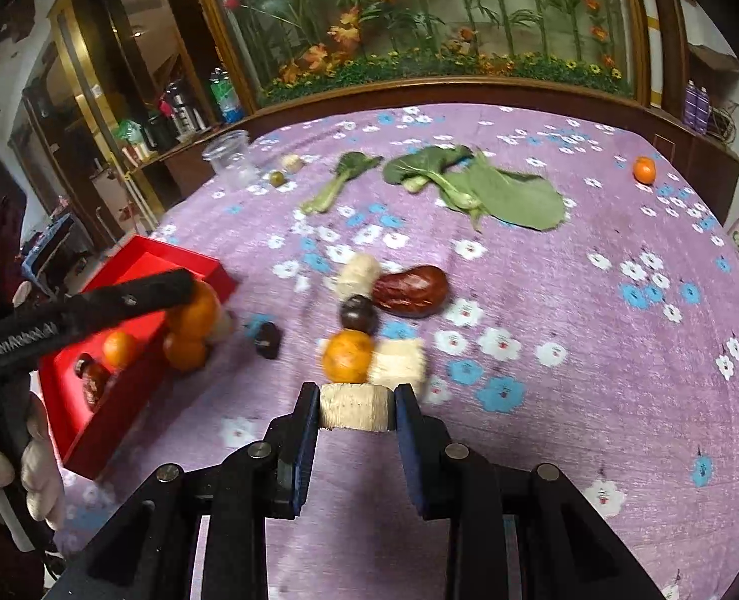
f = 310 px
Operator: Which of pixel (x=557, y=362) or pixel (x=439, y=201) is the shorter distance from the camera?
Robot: Pixel (x=557, y=362)
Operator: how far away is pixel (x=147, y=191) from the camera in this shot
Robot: 163.1 cm
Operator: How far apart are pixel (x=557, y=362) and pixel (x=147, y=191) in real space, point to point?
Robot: 234.5 cm
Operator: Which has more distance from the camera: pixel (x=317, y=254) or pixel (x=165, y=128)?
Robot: Pixel (x=165, y=128)
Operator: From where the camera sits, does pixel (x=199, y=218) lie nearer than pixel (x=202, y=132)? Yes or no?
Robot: Yes
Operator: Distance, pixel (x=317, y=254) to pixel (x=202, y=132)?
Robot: 160.0 cm
